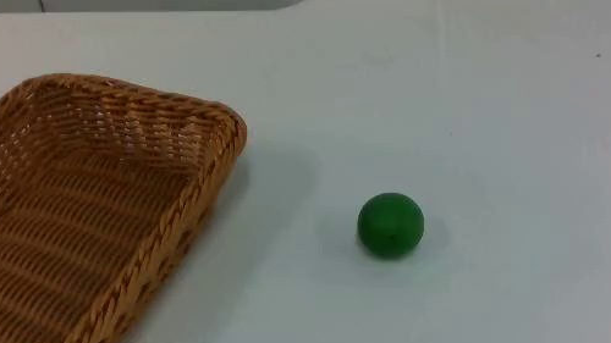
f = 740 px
**Which way along the image's horizontal axis does the basket at (179,206) need to go to meet the small green ball? Select left or right.
[A] right [B] left**
A

**From this view, does the small green ball appear wider than 7 centimetres?
[A] Yes [B] No**
B

